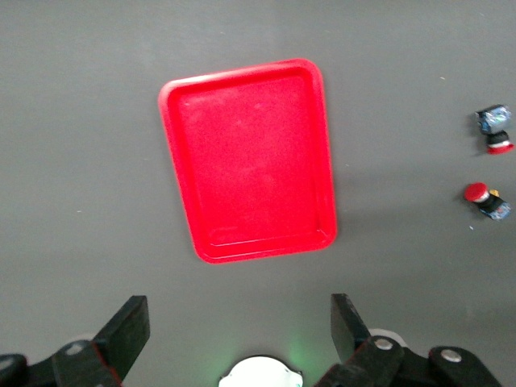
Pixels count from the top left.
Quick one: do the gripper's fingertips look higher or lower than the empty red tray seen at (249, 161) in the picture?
lower
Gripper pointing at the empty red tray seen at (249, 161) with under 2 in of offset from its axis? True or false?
false
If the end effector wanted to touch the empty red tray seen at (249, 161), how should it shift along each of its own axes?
left by 0.4 in, up by 3.6 in and forward by 16.0 in
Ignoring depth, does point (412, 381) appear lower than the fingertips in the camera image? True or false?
true
